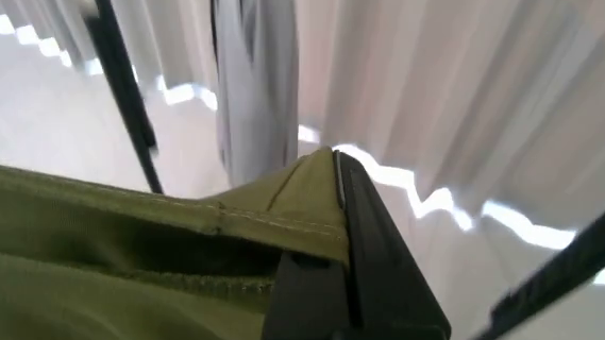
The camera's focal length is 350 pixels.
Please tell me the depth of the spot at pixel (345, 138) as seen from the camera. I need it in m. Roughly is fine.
1.30 m

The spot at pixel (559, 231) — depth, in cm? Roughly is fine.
109 cm

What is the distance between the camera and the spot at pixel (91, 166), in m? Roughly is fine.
1.24 m

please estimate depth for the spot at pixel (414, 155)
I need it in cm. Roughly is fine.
121 cm

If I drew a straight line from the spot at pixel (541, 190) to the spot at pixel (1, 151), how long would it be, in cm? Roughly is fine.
185 cm

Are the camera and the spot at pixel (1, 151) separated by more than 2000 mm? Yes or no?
No

